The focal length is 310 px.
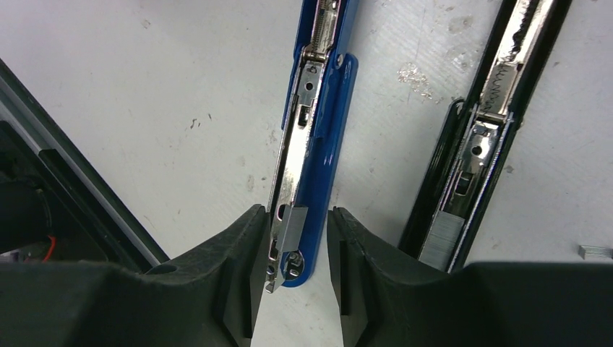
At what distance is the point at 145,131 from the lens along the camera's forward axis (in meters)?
0.250

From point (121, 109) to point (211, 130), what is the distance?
0.303ft

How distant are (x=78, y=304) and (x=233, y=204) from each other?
20.0 centimetres

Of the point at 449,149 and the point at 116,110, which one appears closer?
the point at 449,149

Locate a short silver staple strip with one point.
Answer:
[291, 225]

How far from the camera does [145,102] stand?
0.245 metres

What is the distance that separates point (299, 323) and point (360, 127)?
0.144m

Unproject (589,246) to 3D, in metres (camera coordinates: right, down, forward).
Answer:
(0.137, 0.035, 0.149)

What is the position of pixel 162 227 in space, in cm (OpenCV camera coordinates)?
(-11.8, 4.5, 26.0)

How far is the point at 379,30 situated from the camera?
17.0cm

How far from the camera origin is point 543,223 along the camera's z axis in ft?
0.507

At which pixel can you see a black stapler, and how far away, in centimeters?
[481,137], 13.6 centimeters

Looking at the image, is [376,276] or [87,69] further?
[87,69]

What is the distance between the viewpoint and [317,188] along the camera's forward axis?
0.186 m

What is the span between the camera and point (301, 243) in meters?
0.194

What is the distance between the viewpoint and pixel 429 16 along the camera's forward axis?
15.9cm

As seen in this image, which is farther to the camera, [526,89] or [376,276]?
[526,89]

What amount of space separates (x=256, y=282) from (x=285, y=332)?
137 millimetres

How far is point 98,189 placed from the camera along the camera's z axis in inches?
11.46
